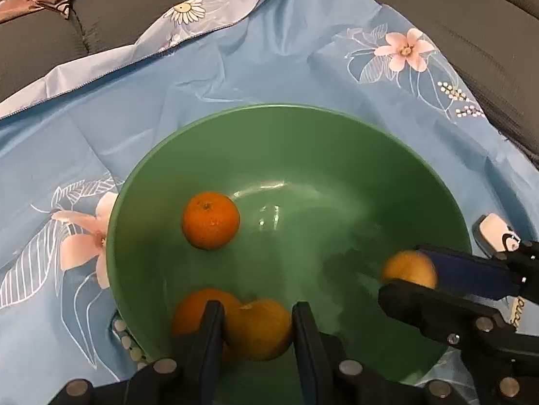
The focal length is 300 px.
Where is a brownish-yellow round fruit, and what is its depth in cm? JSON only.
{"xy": [259, 329], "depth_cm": 10.4}
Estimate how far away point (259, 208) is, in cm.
24.1
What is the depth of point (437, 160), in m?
0.33
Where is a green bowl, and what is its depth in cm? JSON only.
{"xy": [329, 195], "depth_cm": 24.6}
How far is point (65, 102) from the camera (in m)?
0.35
